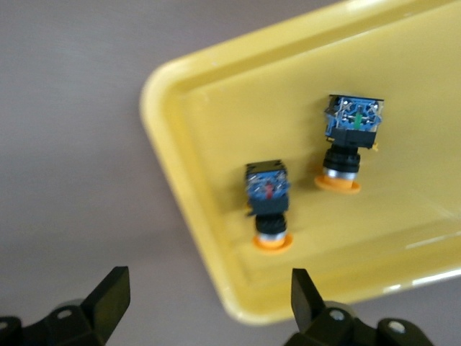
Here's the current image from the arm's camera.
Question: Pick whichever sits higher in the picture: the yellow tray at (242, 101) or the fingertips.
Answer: the yellow tray at (242, 101)

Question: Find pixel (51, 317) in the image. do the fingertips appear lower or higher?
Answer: higher

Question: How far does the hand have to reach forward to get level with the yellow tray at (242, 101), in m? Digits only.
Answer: 0.090

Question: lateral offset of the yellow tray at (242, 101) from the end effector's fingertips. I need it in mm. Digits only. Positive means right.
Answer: 20

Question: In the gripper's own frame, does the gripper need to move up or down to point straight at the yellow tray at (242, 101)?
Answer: up

